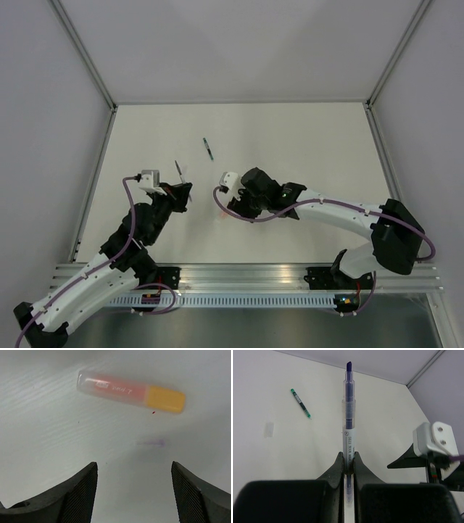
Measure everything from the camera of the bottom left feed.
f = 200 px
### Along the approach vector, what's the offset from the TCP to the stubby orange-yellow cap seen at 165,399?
Roughly 92 mm.

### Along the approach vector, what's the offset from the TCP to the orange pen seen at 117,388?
Roughly 98 mm.

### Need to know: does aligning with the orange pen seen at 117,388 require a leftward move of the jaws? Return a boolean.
True

